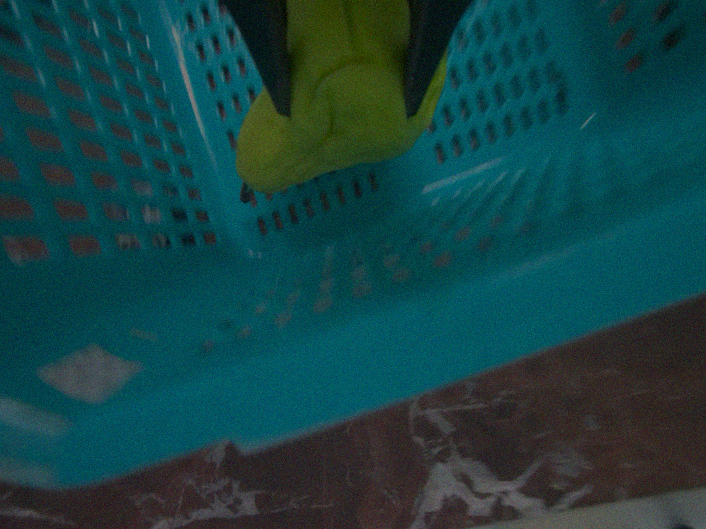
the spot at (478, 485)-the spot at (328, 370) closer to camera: The spot at (328, 370)
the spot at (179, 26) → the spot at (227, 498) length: 249 mm
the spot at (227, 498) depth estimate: 175 mm
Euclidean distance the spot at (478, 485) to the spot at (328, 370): 163 mm
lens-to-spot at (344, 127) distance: 89 mm
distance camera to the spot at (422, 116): 96 mm
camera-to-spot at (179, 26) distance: 158 mm
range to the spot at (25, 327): 73 mm
